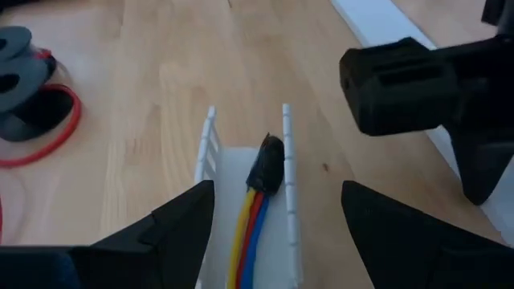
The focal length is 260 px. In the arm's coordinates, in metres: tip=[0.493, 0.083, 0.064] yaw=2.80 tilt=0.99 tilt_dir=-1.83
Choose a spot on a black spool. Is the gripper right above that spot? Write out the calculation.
Black spool: at (22, 69)
Spot straight below the gripper: (288, 235)
Error right in the picture ≈ -0.215 m
Error up in the picture ≈ 0.134 m
Picture right, in the arm's axes = (cos(yaw), sin(yaw)) = (cos(2.80), sin(2.80)) = (-0.942, 0.335)
Picture up, in the arm's axes = (-sin(yaw), cos(yaw)) = (-0.335, -0.942)
Move = error right · picture right + error up · picture up = -0.215 · (-0.942, 0.335) + 0.134 · (-0.335, -0.942) = (0.158, -0.198) m
Goal = tip + move = (0.493, 0.083) + (0.158, -0.198) = (0.651, -0.115) m
Distance to move = √(0.158² + (-0.198)²) = 0.253 m
Lined up (within 0.02 m)? 0.253 ≥ 0.02, so no
